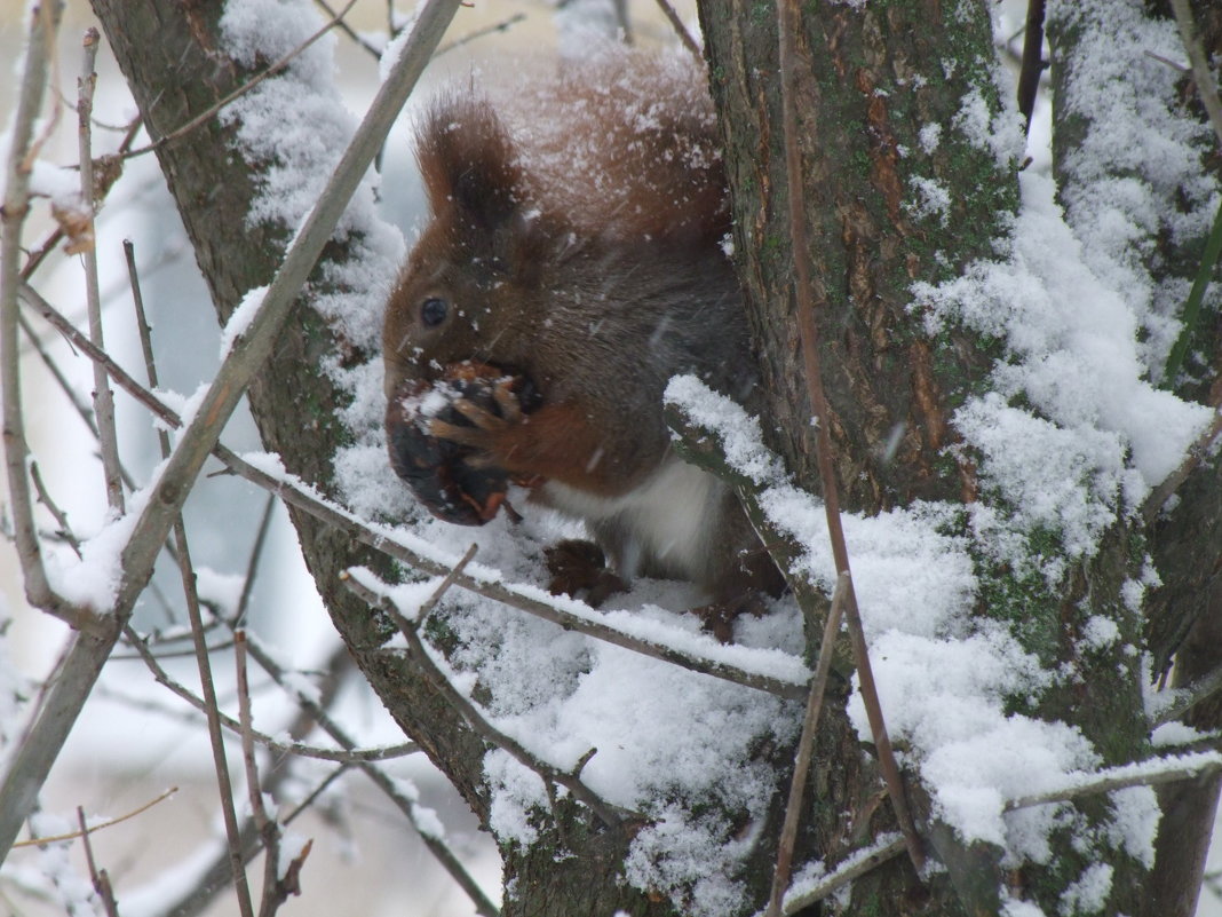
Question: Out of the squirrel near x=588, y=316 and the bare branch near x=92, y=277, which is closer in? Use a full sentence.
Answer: When the squirrel near x=588, y=316 and the bare branch near x=92, y=277 are compared by distance to the camera, the closer is the bare branch.

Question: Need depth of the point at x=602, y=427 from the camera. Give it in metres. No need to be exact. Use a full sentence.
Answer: The range from the camera to the point at x=602, y=427 is 0.60 m.

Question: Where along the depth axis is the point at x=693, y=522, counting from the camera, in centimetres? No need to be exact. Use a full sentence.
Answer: The point at x=693, y=522 appears at a camera distance of 62 cm.

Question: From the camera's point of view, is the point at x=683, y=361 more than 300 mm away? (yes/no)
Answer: yes

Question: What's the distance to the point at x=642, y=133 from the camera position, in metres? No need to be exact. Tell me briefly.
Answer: The point at x=642, y=133 is at a depth of 0.60 m.

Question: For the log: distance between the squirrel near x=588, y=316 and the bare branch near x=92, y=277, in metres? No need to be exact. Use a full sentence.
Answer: The real-world distance between the squirrel near x=588, y=316 and the bare branch near x=92, y=277 is approximately 0.20 m.

